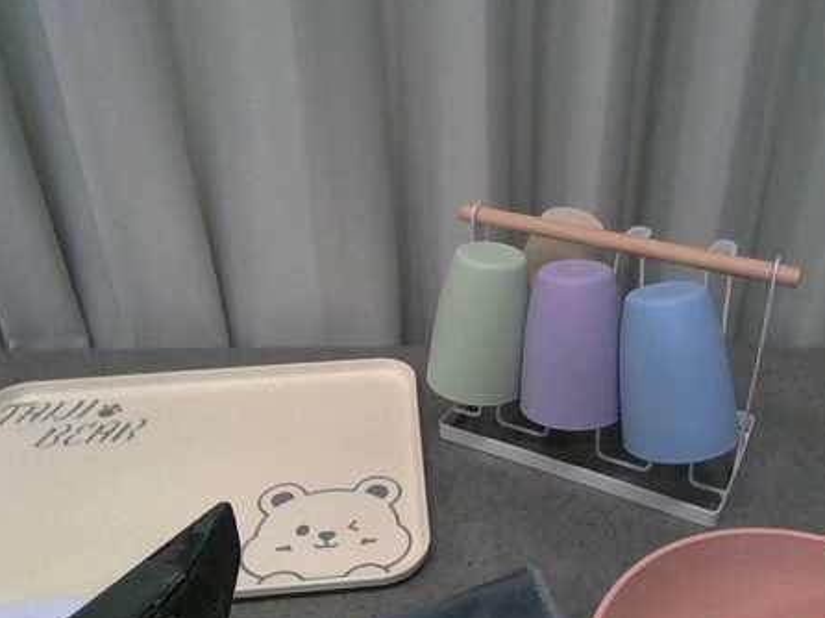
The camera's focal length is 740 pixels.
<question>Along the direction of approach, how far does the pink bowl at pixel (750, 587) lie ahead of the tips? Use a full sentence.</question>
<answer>The pink bowl at pixel (750, 587) lies ahead of the gripper tips, along the gripper axis, by 19.9 cm.</answer>
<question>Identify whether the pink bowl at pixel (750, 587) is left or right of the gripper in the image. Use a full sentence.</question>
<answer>To grasp the pink bowl at pixel (750, 587), the jaws have to slide right.</answer>
